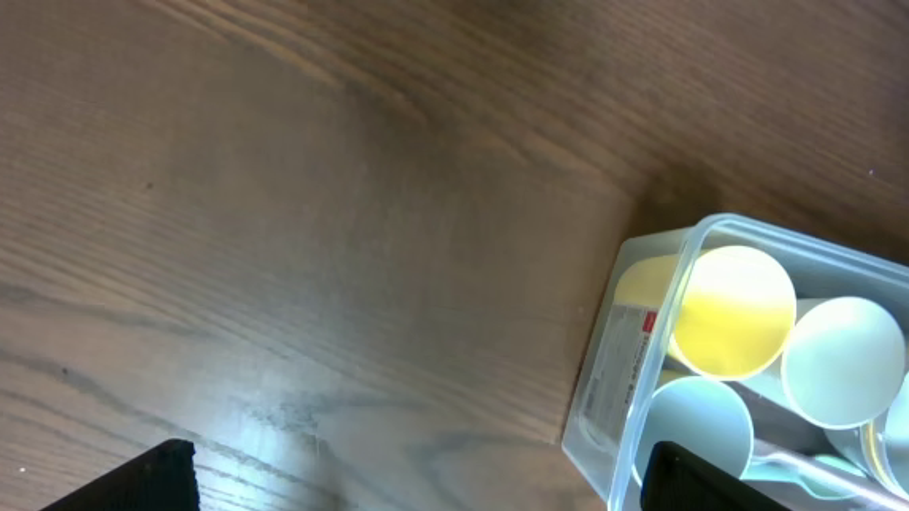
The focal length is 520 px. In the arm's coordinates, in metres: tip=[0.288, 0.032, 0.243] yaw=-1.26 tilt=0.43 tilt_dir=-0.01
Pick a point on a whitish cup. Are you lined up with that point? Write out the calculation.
Whitish cup: pixel (833, 380)
Spot straight below the gripper: (358, 317)
Gap right in the image ≈ 0.273 m
Gap up in the image ≈ -0.028 m
Image right, in the arm's axes = (cos(yaw), sin(yaw)) = (cos(-1.26), sin(-1.26)) = (0.306, -0.952)
Image up, in the arm's axes = (-sin(yaw), cos(yaw)) = (0.952, 0.306)
Move = gap right × image right + gap up × image up = 0.273 × (0.306, -0.952) + (-0.028) × (0.952, 0.306) = (0.057, -0.268) m
New position = tip + move = (0.288, 0.032) + (0.057, -0.268) = (0.345, -0.236) m
Length of the move = √(0.057² + (-0.268)²) = 0.274 m
Lined up (within 0.02 m)? 0.274 ≥ 0.02, so no
